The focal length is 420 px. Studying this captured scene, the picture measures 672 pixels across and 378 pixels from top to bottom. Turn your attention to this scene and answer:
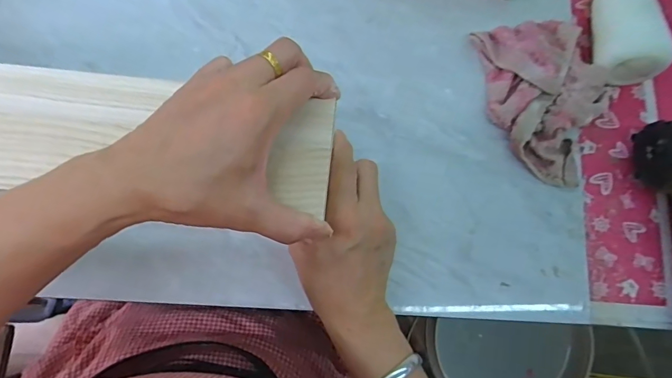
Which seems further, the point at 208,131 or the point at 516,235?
the point at 516,235

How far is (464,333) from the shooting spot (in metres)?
0.828

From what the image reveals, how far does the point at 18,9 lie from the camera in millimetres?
434

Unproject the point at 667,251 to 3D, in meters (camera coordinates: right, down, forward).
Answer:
(0.311, 0.059, 0.392)

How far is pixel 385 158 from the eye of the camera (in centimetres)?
40.8

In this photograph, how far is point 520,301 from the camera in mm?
377

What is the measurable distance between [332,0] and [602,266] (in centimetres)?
37.3

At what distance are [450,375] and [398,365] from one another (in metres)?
0.593

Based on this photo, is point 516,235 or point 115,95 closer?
point 115,95

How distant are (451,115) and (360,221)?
6.83 inches

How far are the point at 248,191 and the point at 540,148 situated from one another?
283 millimetres

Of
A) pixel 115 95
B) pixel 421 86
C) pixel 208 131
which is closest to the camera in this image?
pixel 208 131

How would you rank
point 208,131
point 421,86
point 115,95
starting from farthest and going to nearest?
point 421,86 → point 115,95 → point 208,131

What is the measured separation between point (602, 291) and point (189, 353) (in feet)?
1.240

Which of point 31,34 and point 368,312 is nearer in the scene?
point 368,312

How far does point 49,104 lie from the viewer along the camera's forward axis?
289mm

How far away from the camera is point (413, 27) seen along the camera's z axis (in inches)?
17.07

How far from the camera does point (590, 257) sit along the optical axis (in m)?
0.395

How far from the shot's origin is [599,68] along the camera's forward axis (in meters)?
0.404

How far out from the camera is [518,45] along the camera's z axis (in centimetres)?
39.6

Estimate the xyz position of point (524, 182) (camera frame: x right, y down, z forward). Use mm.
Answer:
(180, -6, 399)

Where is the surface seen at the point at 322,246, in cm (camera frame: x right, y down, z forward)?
(-1.0, 4.2, 30.8)

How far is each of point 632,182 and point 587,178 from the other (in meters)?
0.043
